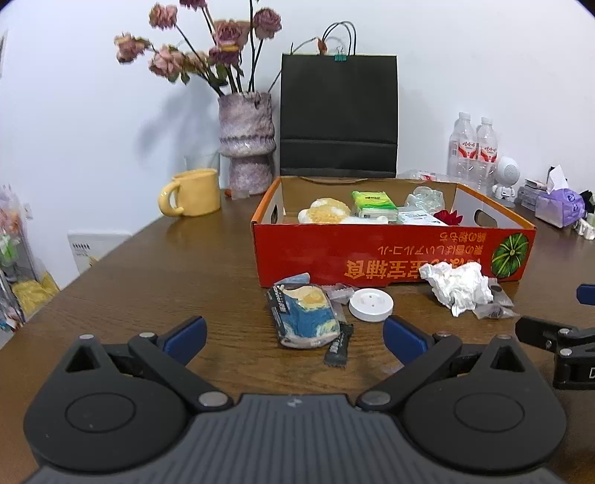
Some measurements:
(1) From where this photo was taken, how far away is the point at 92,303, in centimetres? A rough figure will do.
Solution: 26cm
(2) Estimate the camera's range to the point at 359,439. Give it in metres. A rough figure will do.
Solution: 0.05m
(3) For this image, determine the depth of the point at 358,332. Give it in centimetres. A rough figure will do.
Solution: 22cm
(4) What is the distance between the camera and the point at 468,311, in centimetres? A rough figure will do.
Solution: 23cm
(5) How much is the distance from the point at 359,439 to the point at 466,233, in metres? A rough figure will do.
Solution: 0.26m
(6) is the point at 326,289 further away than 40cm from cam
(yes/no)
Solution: no
